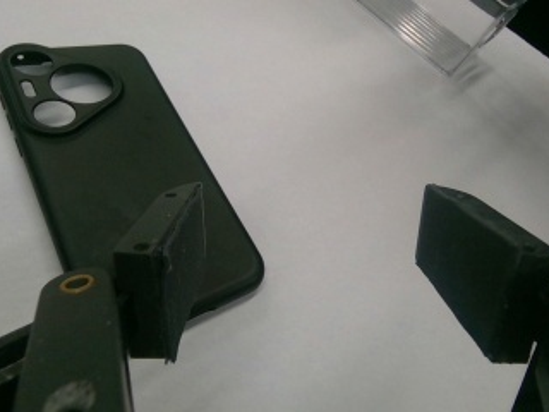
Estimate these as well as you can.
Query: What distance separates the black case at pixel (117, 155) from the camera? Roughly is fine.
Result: 177 mm.
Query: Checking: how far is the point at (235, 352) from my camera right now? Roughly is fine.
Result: 157 mm.
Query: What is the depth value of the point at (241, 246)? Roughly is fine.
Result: 174 mm.
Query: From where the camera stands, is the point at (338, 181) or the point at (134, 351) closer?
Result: The point at (134, 351).
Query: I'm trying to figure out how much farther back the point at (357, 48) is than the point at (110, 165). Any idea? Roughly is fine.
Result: 158 mm.
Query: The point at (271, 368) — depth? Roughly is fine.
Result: 159 mm.
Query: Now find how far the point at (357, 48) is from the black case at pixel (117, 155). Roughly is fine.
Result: 243 mm.
